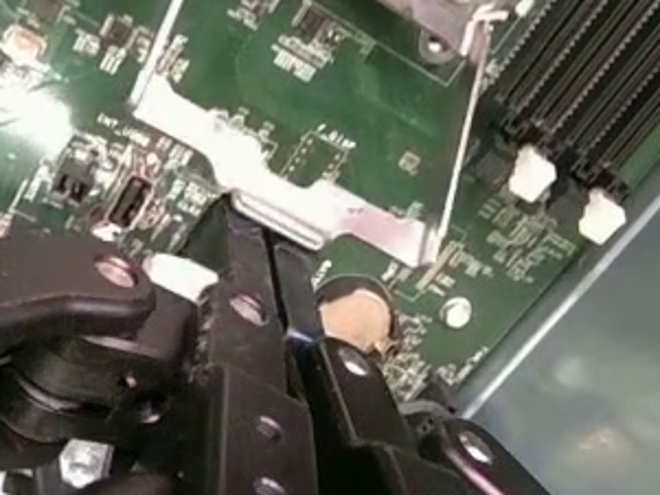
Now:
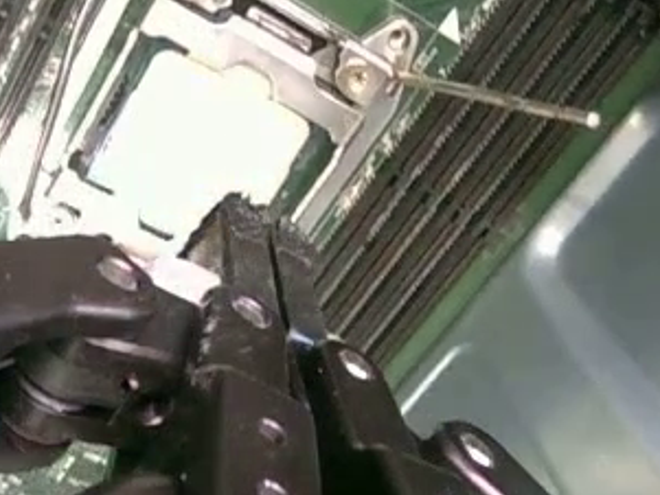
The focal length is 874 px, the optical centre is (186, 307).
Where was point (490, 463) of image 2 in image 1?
on the gripper
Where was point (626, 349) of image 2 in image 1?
out of view
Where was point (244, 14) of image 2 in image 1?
out of view
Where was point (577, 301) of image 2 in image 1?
out of view
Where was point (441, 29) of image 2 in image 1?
out of view
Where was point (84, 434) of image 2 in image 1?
on the gripper
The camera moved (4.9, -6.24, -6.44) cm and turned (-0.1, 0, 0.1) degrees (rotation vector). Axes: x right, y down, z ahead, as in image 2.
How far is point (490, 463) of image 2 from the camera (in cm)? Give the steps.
Match in image 1: it moves with the camera, so can't triangulate
Depth by eye ~ 11.7 cm
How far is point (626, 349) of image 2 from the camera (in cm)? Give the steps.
Match in image 1: out of view, so can't triangulate
Depth by eye ~ 19.4 cm
